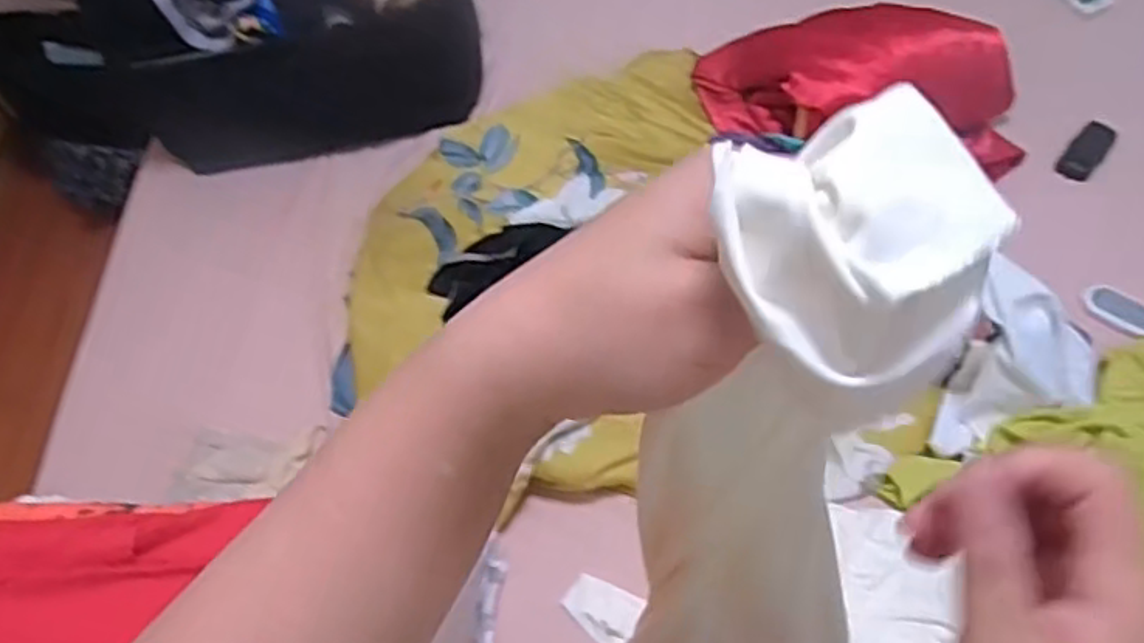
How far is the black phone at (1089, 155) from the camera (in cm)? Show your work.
Edges: (1106, 124), (1066, 179)
Real size across the view ≈ 9.7 cm
Apparent size = √((1106 - 1066)² + (179 - 124)²) = 68 px
Focal length ≈ 870 px
Depth = focal length · real size / apparent size = 870 · 9.7 / 68 = 124.1 cm
